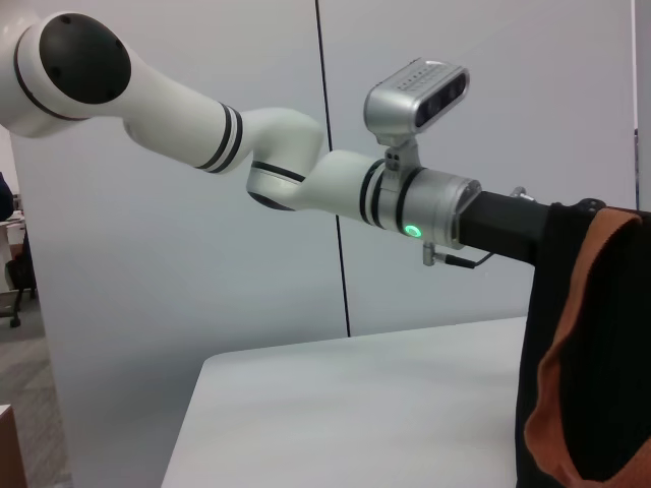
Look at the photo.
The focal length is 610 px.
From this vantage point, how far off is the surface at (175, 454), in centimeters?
53.1 centimeters
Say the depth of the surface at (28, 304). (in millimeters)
4149 millimeters
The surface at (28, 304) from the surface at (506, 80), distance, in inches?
160.7 inches
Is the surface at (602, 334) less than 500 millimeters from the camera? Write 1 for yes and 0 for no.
1
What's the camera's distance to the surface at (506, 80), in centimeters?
79.5 centimeters
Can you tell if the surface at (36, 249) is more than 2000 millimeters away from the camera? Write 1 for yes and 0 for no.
0
